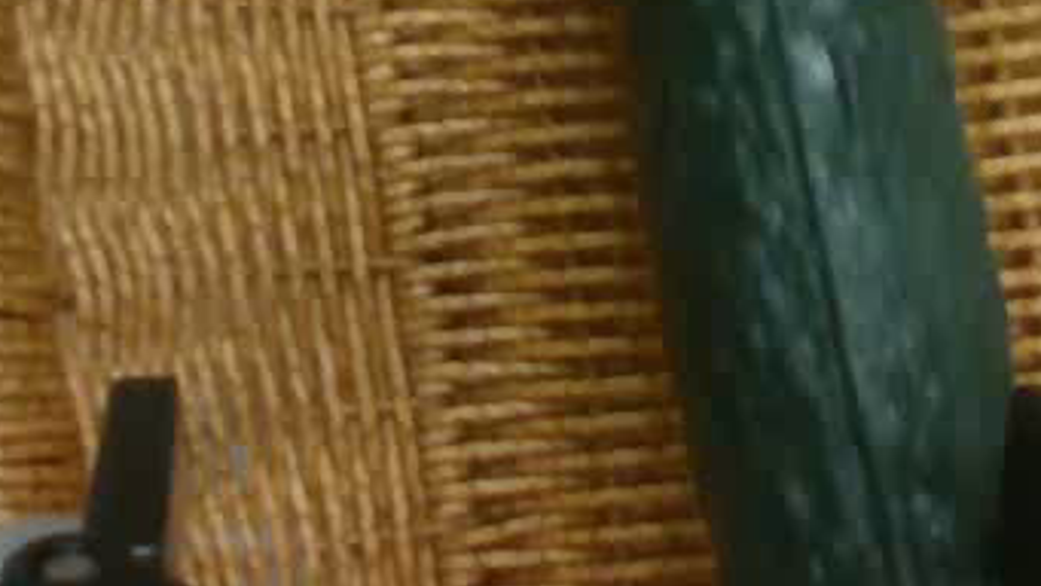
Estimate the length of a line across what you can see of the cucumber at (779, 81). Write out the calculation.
Actual size ≈ 3.9 cm
Edge pixels: (643, 104), (953, 52)
Apparent size = sqrt((953 - 643)^2 + (104 - 52)^2) = 314 px
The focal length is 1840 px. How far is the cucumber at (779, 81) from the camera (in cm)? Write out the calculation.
Distance = focal length * actual size / apparent size = 1840 * 3.9 / 314 = 22.9 cm
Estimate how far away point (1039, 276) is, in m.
0.260
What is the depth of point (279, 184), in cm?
28.1
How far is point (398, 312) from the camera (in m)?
0.281
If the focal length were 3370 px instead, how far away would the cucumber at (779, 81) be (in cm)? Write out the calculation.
Distance = focal length * actual size / apparent size = 3370 * 3.9 / 314 = 41.9 cm
